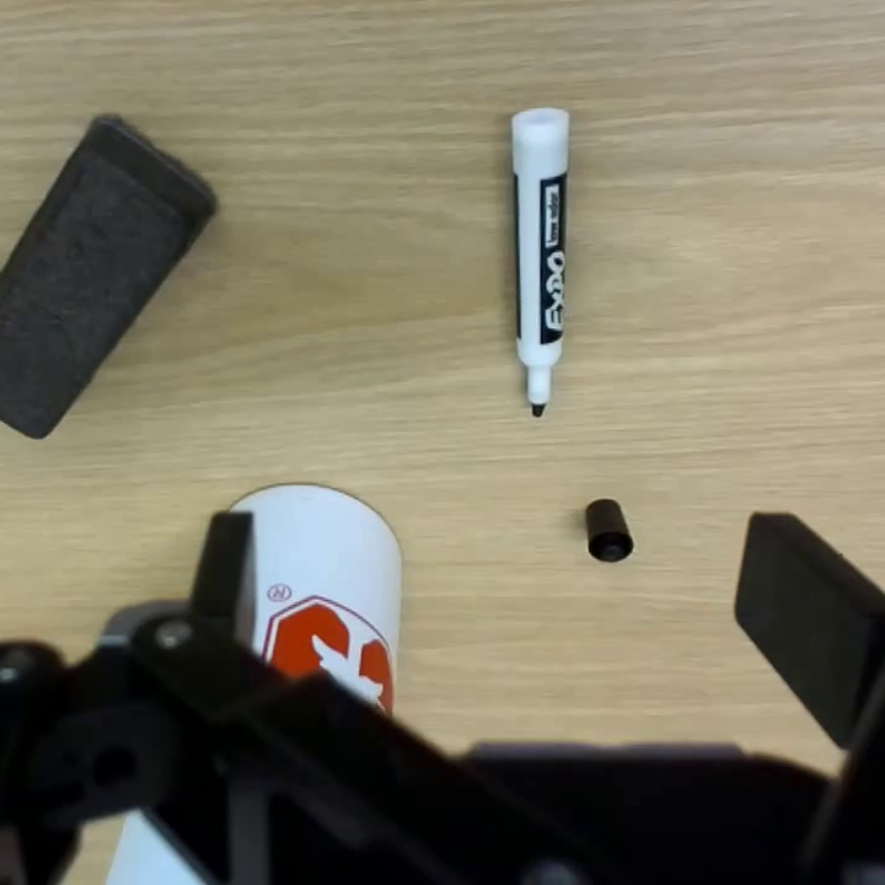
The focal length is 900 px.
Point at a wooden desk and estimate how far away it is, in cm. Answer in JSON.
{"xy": [883, 309], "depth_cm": 32.9}
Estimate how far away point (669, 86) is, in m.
0.293
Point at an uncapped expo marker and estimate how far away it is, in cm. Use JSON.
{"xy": [538, 252], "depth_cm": 31.2}
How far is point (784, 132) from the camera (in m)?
0.298
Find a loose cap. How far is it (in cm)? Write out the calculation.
Position in the image: (610, 532)
Endpoints: (604, 500), (612, 562)
Size in the image = sqrt((612 - 604)^2 + (562 - 500)^2) = 63 px
Physical size ≈ 2.7 cm
Depth = focal length * physical size / size in the image = 900 * 2.7 / 63 = 38.6 cm
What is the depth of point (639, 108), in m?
0.298
